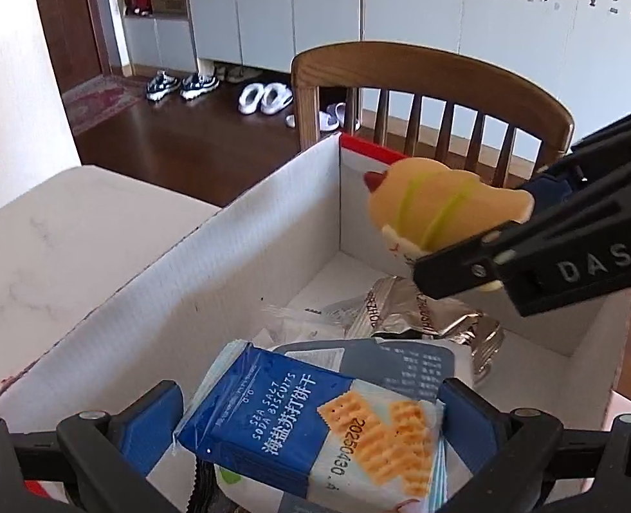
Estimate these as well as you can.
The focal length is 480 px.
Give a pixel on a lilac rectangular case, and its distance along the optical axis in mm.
This image doesn't seem to have a lilac rectangular case in it.

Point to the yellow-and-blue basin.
I don't see the yellow-and-blue basin anywhere in the frame.

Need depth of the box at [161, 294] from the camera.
About 234 millimetres.

